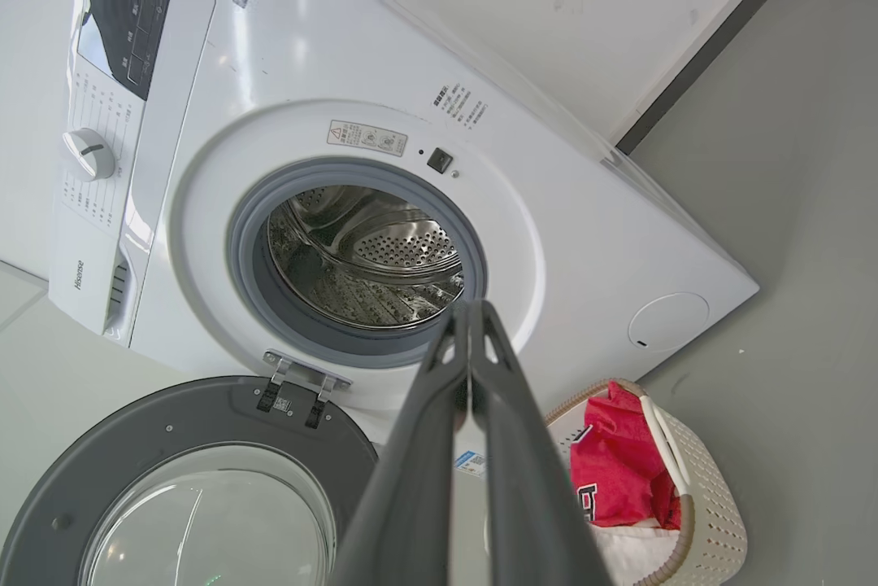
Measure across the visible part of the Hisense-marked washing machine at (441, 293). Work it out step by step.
Actual size ≈ 98.8 cm
Opposite edges: (50, 291), (750, 296)
Size in the image = sqrt((750 - 50)^2 + (296 - 291)^2) = 700 px
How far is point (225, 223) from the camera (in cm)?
49.3
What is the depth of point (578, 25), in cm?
86.9
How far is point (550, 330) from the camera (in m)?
0.576
